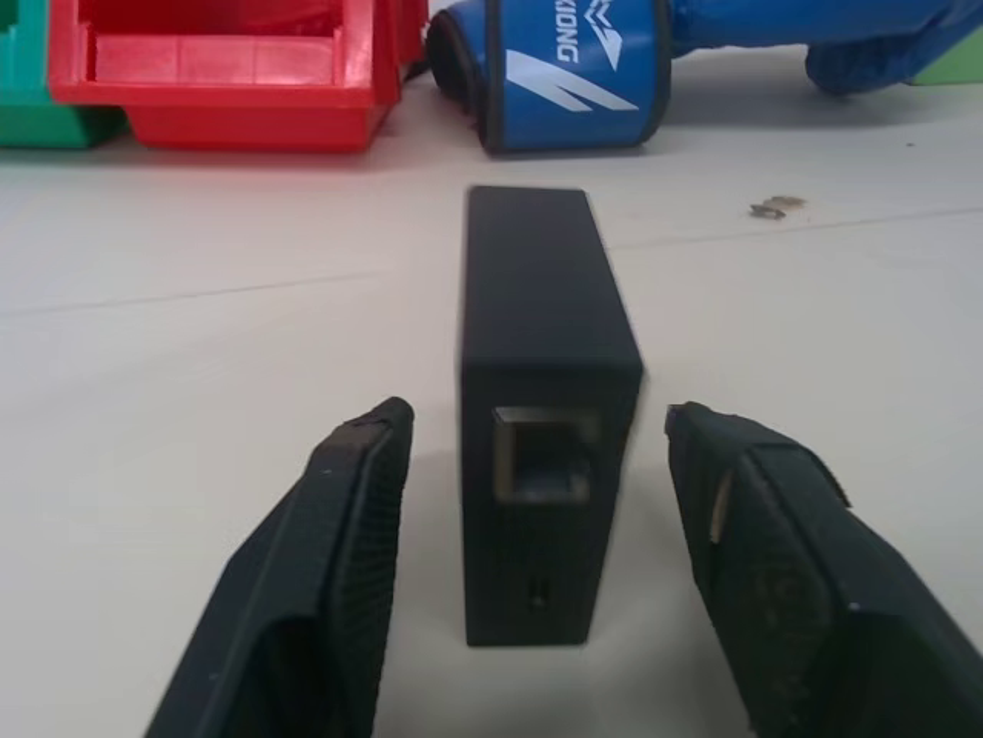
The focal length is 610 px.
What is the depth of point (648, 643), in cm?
9.4
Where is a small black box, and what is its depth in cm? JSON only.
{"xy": [550, 360], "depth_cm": 7.4}
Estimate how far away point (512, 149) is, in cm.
27.5
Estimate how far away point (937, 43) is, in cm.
29.6
